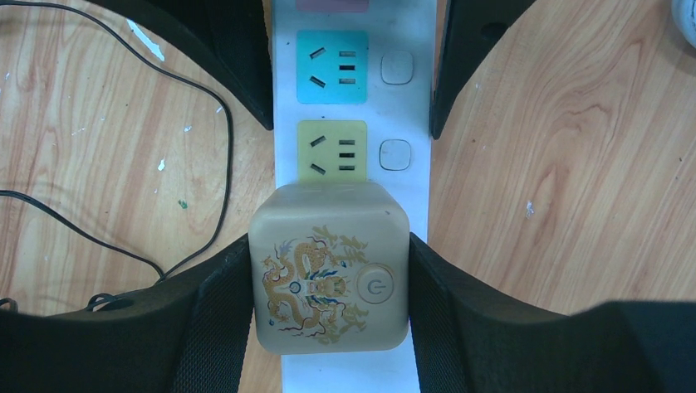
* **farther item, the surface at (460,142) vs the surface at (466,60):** The surface at (460,142).
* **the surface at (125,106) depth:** 19.8 cm.
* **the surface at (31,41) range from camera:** 19.1 cm.
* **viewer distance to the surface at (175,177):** 20.6 cm.
